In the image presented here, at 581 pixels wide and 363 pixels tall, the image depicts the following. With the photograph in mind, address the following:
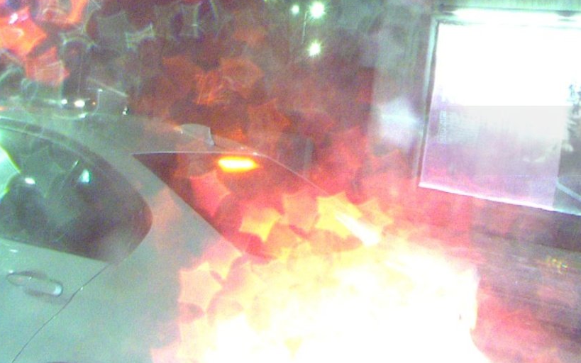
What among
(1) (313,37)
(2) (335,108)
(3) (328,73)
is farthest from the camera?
(1) (313,37)

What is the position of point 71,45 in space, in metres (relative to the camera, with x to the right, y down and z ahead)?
(-21.74, -12.91, 66.75)

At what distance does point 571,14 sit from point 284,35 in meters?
29.0

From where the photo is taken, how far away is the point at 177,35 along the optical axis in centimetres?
2847

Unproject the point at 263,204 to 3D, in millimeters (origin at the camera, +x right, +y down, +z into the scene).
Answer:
(-122, 93, 2999)

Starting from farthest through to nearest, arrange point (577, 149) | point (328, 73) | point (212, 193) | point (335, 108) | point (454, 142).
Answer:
point (328, 73) → point (335, 108) → point (454, 142) → point (577, 149) → point (212, 193)

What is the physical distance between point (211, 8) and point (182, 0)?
7.79 feet

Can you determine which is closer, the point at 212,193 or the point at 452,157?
the point at 212,193

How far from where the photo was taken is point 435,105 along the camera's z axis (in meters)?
11.0

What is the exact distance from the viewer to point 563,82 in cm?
1029

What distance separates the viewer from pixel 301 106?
16.0m

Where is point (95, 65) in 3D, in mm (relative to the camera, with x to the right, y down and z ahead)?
(-20179, -11533, 70102)

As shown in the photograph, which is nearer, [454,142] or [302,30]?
[454,142]

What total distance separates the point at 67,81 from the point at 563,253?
59978 mm

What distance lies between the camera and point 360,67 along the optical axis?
17.1m

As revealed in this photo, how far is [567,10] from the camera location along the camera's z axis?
1032 cm

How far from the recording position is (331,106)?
15791 millimetres

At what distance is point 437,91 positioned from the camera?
10945mm

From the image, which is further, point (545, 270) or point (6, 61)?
point (6, 61)

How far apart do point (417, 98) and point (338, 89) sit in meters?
5.37

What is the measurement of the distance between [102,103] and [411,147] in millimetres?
32825

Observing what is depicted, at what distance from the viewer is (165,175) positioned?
2572 millimetres

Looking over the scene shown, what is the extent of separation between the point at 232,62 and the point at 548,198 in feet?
189
